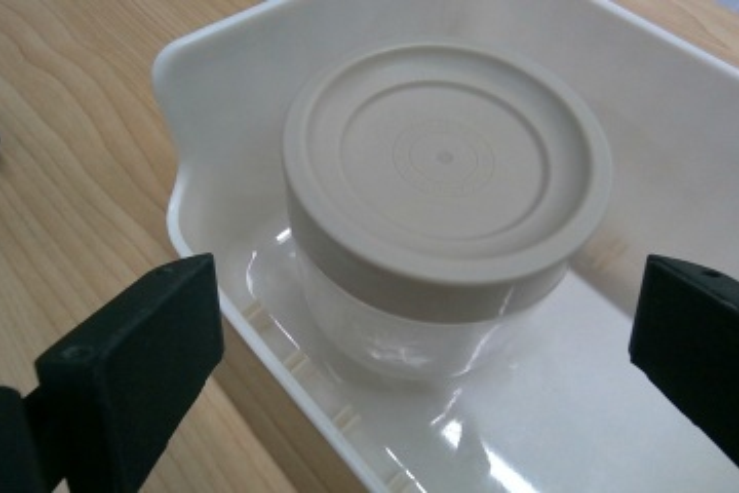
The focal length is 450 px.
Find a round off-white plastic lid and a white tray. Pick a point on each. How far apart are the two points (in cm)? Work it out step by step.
Round off-white plastic lid: pixel (448, 153), depth ≈ 11.0 cm
White tray: pixel (557, 422), depth ≈ 15.9 cm
Difference across the image ≈ 9.8 cm
Depth difference = 15.9 - 11.0 = 4.9 cm
Straight-line distance = sqrt(difference across the image^2 + depth difference^2) = sqrt(9.8^2 + 4.9^2) = 11.0 cm
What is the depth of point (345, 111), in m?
0.112
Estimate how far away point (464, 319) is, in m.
0.099
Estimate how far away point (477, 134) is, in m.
0.114
